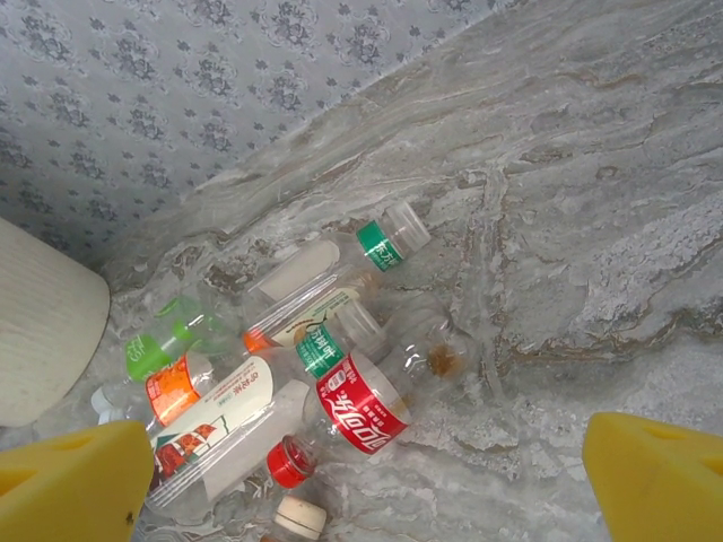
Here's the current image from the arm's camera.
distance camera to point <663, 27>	35.9 centimeters.
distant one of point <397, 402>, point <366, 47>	Point <366, 47>.
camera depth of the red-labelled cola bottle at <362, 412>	26.6 centimeters.
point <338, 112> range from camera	53.6 centimeters.
